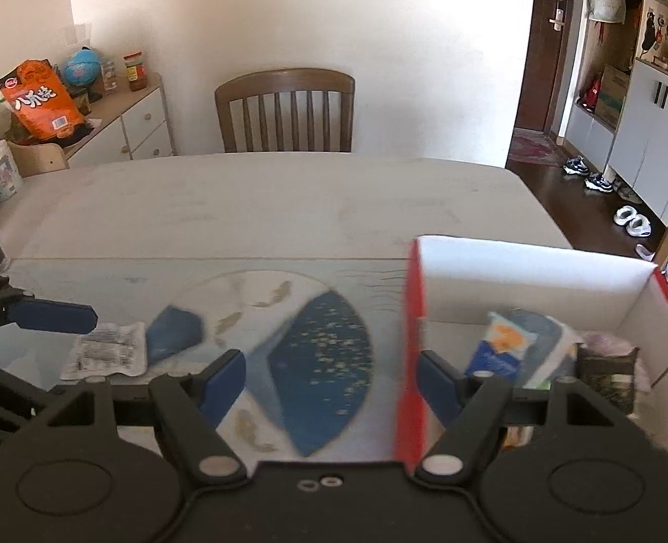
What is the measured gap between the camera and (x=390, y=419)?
311 mm

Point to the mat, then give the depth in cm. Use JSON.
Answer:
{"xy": [310, 353], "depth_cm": 36.4}

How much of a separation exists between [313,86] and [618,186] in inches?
86.40

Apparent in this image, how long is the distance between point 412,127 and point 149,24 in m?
1.008

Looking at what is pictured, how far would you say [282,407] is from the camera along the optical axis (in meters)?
0.320

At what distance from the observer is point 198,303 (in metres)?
0.411

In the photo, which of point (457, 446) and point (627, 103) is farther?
point (627, 103)

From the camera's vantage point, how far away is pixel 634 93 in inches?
62.79

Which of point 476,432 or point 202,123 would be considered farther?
point 202,123

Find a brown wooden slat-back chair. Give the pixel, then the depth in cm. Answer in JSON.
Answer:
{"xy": [285, 111], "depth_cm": 118.9}

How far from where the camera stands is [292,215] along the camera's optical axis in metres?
0.532

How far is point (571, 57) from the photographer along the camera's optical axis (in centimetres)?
215.4

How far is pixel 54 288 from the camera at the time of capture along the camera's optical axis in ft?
1.392

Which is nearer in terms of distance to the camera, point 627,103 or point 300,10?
point 300,10

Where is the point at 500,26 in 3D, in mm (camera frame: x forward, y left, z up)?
(972, -553, 808)

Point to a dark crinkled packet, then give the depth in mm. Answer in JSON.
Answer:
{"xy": [608, 371], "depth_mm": 248}

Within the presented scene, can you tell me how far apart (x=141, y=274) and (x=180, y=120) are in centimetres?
103.0

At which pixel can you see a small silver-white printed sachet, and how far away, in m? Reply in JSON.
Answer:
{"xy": [107, 351], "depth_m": 0.333}

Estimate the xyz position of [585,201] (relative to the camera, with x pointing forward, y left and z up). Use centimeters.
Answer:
(200.4, -160.0, 44.2)

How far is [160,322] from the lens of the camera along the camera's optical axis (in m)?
0.389

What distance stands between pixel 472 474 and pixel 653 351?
1.253 feet
